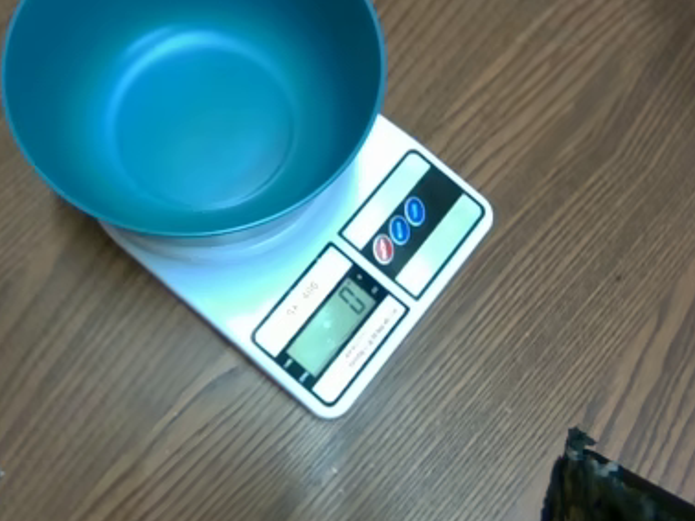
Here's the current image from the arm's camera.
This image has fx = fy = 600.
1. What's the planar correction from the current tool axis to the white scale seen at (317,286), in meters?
Right 0.02 m, then down 0.08 m.
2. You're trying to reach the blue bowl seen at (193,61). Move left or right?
Left.
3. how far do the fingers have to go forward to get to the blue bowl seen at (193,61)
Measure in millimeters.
~269 mm.
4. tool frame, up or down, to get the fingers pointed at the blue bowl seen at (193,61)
Up.
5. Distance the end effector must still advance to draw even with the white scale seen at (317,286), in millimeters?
~205 mm.
